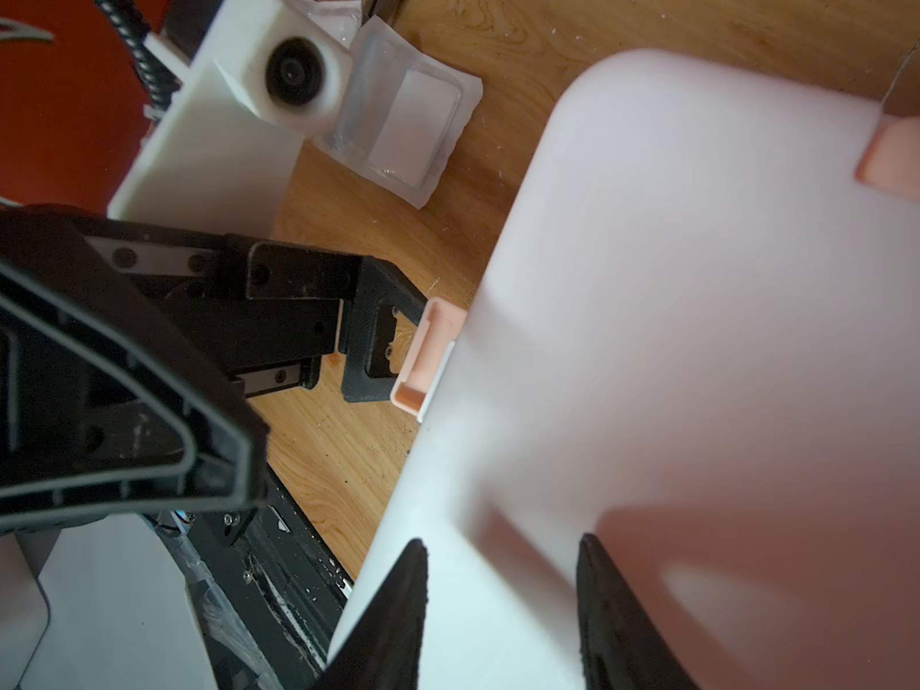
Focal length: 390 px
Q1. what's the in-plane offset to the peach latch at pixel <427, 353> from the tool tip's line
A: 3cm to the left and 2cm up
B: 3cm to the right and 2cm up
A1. A: 3cm to the left and 2cm up

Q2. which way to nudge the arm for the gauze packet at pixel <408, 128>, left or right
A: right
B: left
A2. B: left

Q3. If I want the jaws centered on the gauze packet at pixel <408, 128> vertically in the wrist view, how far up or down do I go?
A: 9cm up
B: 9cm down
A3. A: 9cm up

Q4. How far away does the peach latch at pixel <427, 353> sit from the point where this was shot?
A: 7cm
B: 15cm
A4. B: 15cm

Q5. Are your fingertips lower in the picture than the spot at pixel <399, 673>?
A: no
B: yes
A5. A: no

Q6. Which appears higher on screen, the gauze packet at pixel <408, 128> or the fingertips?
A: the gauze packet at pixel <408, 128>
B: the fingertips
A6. A: the gauze packet at pixel <408, 128>

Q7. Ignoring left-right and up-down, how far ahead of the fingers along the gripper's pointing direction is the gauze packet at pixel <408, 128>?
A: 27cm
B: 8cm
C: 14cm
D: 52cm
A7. A: 27cm

